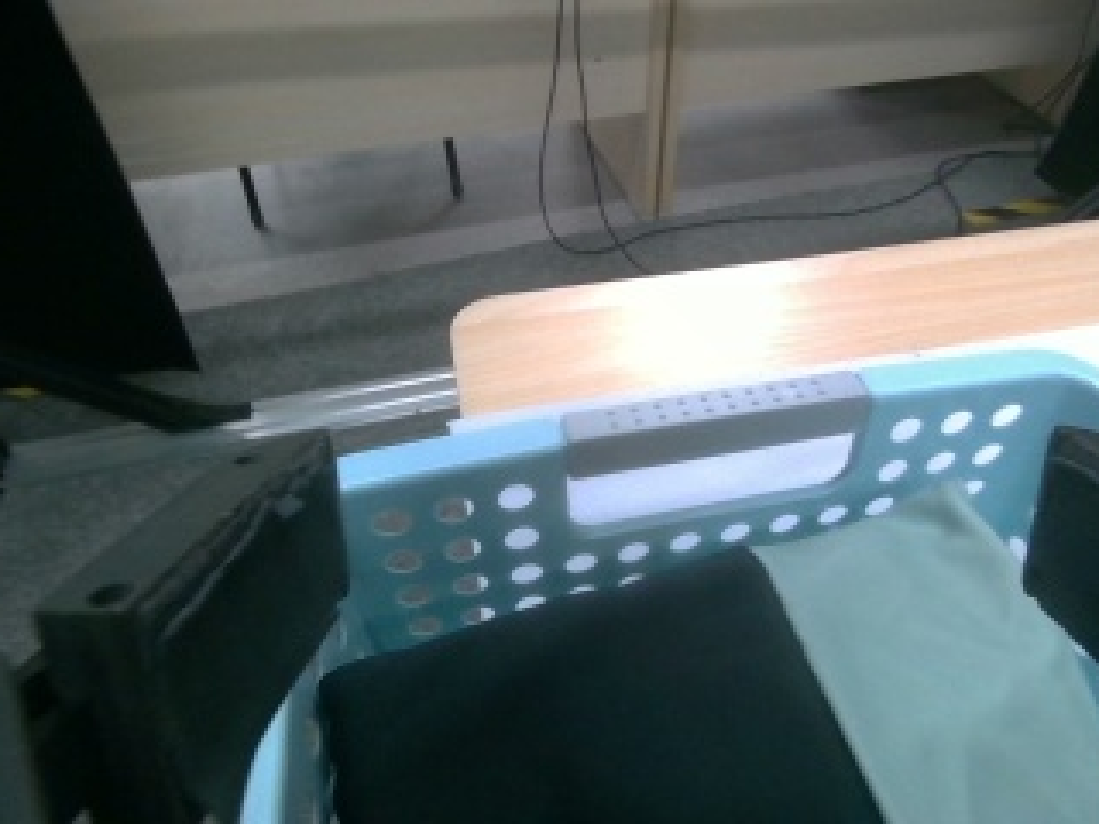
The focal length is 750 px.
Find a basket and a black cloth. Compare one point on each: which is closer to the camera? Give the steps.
Basket: pixel (492, 527), depth ≈ 18.8 cm
Black cloth: pixel (626, 705), depth ≈ 14.1 cm
Compare the depths: 14.1 < 18.8
Closer: black cloth
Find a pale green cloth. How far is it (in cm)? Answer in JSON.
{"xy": [942, 664], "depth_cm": 14.6}
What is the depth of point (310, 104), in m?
1.173
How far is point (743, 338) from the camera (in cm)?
35.9
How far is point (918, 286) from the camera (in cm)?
39.0
